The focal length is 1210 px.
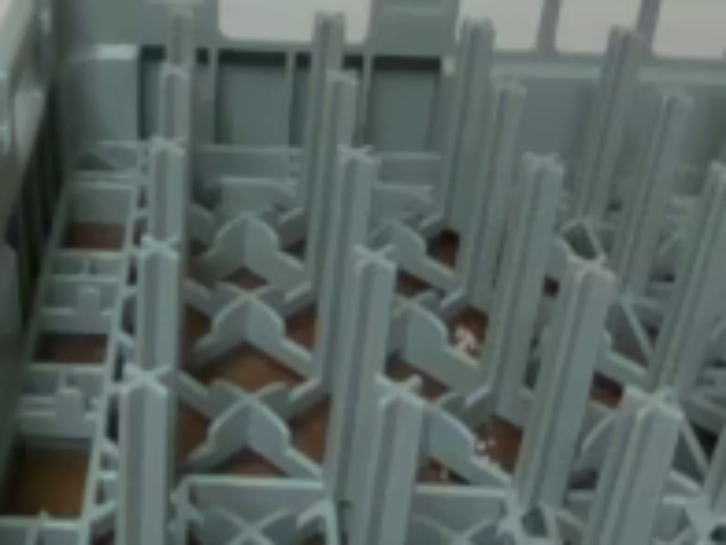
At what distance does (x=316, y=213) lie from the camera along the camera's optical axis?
0.443 m

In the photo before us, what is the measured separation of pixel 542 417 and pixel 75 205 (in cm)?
20.9

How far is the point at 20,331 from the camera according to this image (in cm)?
36.6

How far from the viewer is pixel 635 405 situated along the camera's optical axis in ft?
0.899

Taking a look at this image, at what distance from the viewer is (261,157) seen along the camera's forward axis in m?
0.482

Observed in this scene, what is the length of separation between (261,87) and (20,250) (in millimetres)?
150

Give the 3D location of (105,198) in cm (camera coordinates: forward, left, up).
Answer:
(45.9, 10.1, 2.9)

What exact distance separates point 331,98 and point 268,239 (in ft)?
0.183

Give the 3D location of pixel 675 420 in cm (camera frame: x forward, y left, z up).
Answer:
(26.6, -6.5, -3.1)

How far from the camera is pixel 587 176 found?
47.6 centimetres

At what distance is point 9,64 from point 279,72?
14.7cm

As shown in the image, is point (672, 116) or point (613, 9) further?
point (613, 9)

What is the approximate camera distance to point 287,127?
1.616ft

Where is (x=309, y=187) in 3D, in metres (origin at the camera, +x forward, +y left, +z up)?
(0.455, 0.021, 0.032)

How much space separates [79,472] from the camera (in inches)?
13.59

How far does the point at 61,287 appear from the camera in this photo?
0.407 m

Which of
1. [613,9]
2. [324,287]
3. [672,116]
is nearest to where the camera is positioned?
[324,287]

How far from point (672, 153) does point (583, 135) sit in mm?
64

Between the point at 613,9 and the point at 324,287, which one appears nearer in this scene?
the point at 324,287

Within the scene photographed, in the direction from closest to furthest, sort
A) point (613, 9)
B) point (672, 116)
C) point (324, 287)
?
point (324, 287) → point (672, 116) → point (613, 9)

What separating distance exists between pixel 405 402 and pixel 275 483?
80mm

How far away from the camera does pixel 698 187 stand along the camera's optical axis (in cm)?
48.5
